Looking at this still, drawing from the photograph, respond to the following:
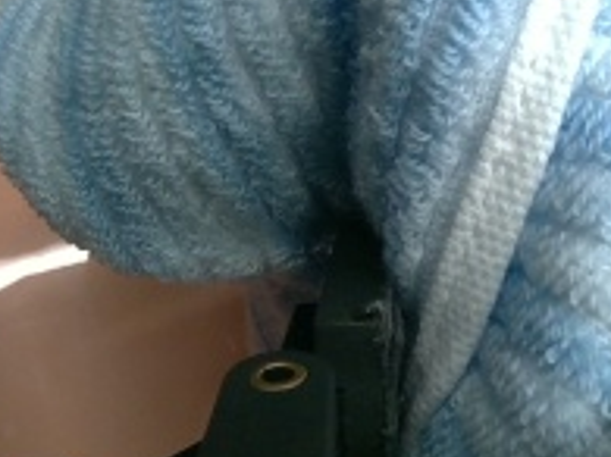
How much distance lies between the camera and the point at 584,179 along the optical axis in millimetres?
71

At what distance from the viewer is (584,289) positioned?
69 mm

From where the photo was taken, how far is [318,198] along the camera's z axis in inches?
4.08

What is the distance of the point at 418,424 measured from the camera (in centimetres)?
7.9

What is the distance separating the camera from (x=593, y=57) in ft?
0.24

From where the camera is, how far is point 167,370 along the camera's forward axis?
0.703ft

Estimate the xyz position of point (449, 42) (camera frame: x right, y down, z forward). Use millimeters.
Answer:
(16, -21, 73)

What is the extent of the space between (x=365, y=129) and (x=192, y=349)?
0.490 feet

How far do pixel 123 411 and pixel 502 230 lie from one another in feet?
0.53

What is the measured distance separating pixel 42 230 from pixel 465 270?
0.586ft

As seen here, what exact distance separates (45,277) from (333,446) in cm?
17.5

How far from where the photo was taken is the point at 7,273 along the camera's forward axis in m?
0.22

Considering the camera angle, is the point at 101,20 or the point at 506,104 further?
the point at 101,20

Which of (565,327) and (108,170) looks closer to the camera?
(565,327)

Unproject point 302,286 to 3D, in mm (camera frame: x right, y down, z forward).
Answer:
(0, 10, 124)

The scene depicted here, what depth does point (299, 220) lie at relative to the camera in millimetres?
107
